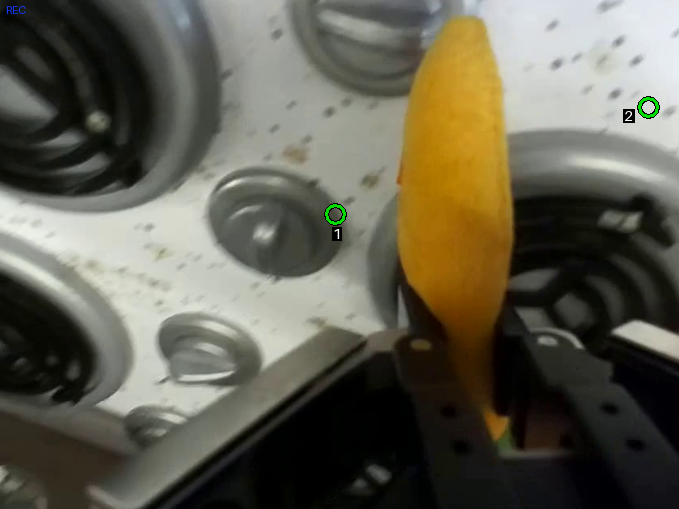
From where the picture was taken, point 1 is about 22.0 centimeters away.
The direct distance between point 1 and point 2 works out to 10.8 centimeters.
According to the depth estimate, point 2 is 17.0 centimeters from the camera.
